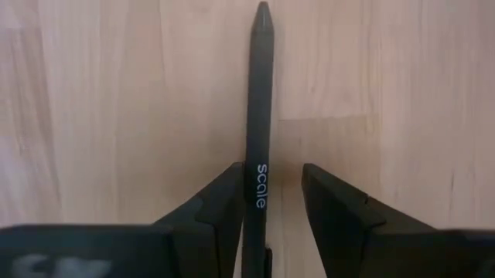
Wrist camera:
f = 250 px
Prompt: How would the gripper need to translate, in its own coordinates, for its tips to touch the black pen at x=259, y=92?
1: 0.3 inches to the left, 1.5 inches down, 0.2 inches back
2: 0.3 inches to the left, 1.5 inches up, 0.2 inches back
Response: 2

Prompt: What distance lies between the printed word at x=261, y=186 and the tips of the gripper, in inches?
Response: 0.6 inches

